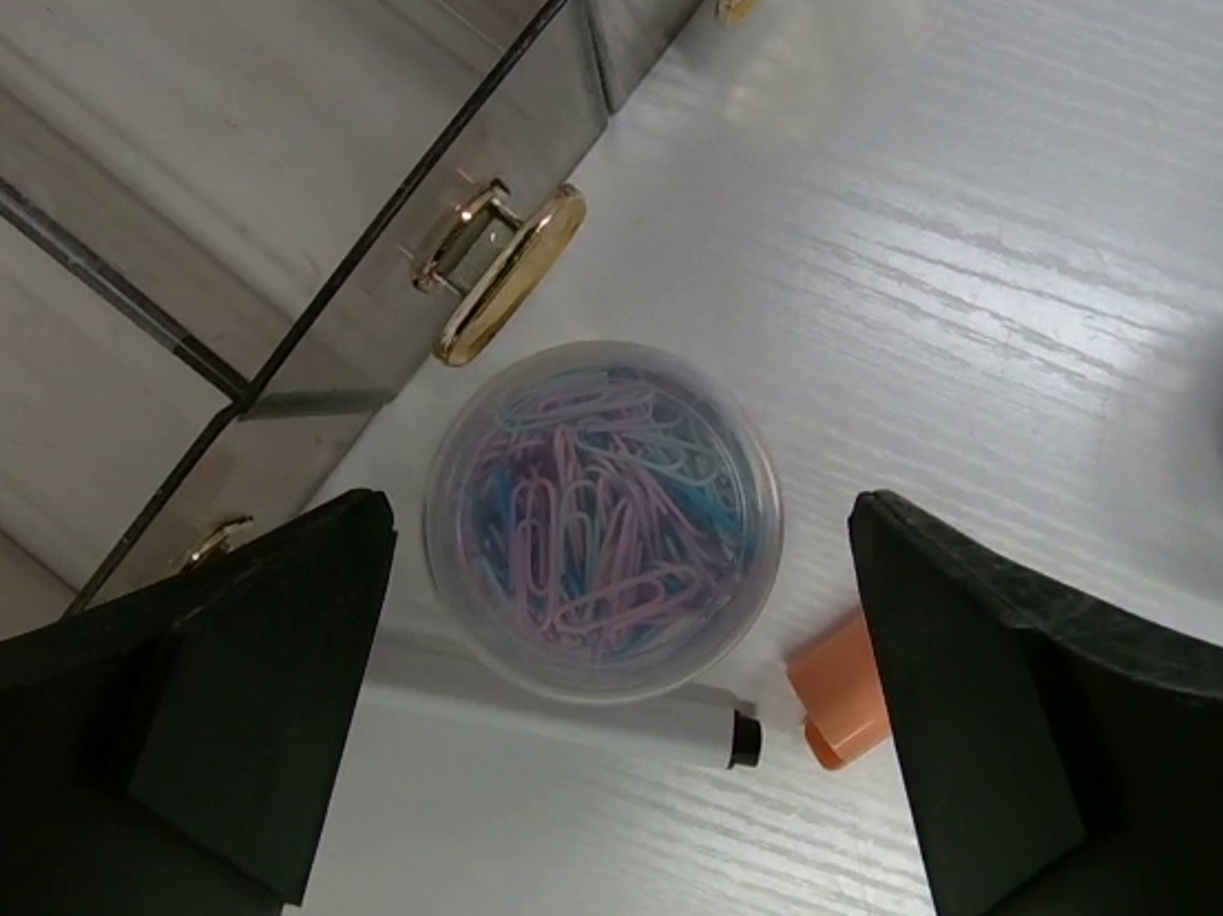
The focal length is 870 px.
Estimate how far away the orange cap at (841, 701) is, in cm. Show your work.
True size ≈ 2.4 cm
Edges: (824, 637), (856, 756)
Apparent size = √((856 − 824)² + (756 − 637)²) = 123 px
Distance = focal length × true size ÷ apparent size = 870 × 2.4 ÷ 123 = 17.0 cm
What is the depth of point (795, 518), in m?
0.188
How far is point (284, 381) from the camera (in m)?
0.132
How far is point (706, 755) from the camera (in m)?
0.181
